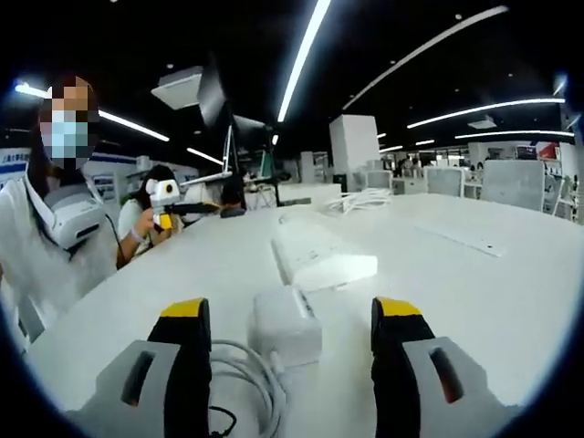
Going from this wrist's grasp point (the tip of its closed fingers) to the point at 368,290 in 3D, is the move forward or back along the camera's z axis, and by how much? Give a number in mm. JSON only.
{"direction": "forward", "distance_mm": 38}

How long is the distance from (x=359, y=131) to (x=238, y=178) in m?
4.183

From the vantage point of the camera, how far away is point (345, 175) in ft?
14.594

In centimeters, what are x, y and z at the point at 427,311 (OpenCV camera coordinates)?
(11.0, 7.5, 11.4)

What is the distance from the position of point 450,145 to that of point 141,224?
5.543 metres

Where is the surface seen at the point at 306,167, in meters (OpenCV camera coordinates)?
(0.471, -1.608, 5.889)

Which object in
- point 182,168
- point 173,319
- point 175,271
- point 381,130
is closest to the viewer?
point 173,319

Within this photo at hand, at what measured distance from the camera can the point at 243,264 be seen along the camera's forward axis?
0.263m

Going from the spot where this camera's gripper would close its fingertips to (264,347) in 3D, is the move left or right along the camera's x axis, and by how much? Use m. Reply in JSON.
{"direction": "left", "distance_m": 0.025}

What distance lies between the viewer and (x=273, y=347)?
0.273 feet

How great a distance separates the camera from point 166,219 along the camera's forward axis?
0.372 m

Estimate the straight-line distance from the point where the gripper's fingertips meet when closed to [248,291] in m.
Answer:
0.086

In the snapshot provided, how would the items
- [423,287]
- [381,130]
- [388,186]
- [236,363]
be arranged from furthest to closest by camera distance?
[381,130]
[388,186]
[423,287]
[236,363]

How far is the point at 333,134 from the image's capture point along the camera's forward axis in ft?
15.376

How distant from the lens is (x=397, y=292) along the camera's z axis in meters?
0.151

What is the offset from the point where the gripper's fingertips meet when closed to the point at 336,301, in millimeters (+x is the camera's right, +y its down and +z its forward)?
(29, 18, 30)

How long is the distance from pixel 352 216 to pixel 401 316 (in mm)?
431

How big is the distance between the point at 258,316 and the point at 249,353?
3.3cm

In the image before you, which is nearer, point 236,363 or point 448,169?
point 236,363

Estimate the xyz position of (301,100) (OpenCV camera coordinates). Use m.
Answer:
(0.241, -2.699, 3.831)

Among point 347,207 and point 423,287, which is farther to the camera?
point 347,207

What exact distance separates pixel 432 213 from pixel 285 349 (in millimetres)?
522

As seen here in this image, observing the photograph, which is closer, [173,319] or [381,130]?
[173,319]

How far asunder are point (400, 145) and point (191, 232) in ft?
18.392

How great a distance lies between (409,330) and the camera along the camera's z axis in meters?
0.064

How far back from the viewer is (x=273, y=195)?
85.60 inches

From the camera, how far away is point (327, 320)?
13.5 centimetres
